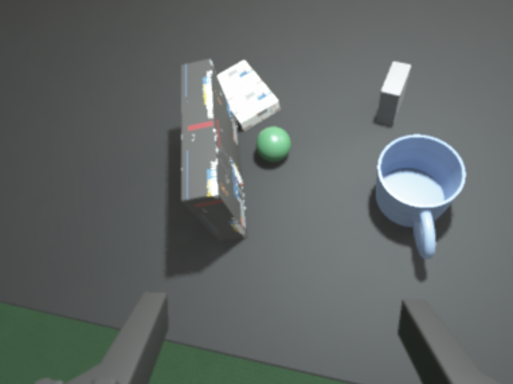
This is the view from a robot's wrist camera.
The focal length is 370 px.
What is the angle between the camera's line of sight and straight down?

about 27°

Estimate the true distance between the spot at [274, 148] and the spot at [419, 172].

about 167 mm

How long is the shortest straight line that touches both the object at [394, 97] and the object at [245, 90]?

about 126 mm

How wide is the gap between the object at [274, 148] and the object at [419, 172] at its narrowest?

about 106 mm

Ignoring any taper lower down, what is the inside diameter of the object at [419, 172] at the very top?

about 74 mm

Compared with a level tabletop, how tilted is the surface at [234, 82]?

about 0°

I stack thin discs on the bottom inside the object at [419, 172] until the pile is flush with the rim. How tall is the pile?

about 63 mm

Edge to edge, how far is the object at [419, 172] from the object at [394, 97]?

about 55 mm

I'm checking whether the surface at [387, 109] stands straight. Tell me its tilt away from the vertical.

about 1°

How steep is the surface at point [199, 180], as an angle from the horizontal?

about 0°

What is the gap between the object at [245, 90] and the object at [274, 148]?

about 33 mm

